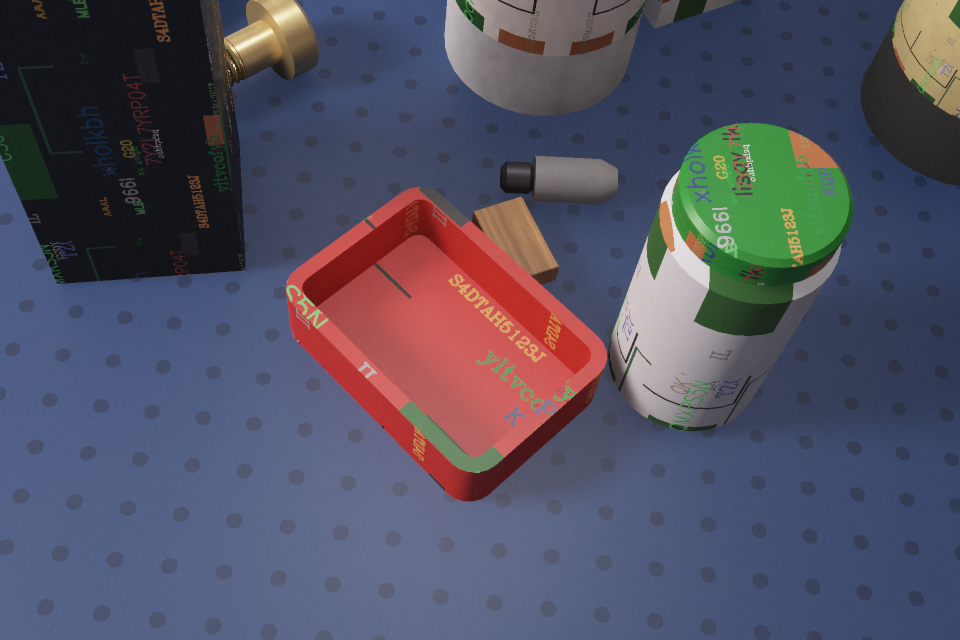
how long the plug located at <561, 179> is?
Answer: around 2.0 in
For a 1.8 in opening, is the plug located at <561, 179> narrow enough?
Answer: yes
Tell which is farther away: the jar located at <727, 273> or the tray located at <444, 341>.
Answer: the tray
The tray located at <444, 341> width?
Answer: around 4.4 in
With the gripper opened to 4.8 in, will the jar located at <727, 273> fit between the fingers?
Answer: yes
